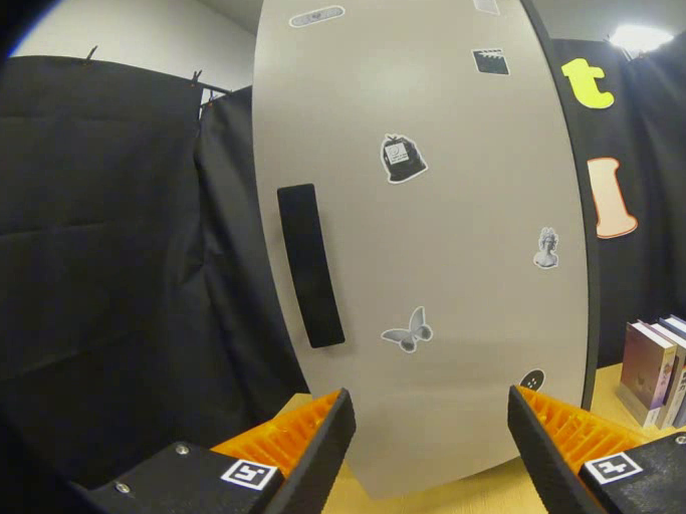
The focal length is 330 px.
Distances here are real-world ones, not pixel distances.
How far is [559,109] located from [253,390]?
1.146 m

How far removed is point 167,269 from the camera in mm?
919

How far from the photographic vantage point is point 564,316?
27.0cm

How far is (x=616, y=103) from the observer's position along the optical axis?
0.732m

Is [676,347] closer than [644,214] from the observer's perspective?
Yes

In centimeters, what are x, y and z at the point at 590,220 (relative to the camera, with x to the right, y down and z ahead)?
(24.1, -4.3, 25.8)

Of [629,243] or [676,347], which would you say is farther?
[629,243]

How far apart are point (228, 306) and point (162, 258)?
0.275 m

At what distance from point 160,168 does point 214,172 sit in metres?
0.206

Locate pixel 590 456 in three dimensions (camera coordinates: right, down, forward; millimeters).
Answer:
(70, 75, 62)

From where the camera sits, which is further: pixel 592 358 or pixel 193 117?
pixel 193 117

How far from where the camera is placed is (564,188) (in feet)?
0.838

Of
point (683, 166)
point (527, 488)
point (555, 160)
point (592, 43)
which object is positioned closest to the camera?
point (555, 160)

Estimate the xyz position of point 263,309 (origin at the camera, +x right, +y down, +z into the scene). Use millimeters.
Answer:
(-251, 182, 992)

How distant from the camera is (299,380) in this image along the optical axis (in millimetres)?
978

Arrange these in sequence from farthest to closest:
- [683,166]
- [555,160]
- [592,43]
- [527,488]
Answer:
[592,43]
[683,166]
[527,488]
[555,160]

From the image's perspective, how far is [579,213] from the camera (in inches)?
10.17

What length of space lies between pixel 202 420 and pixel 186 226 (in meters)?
0.692

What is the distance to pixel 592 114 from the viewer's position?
77.3cm

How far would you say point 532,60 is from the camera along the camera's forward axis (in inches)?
9.46

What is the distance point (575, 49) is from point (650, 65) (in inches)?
12.25

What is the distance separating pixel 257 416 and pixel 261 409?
0.038m

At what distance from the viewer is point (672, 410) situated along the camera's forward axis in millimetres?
298
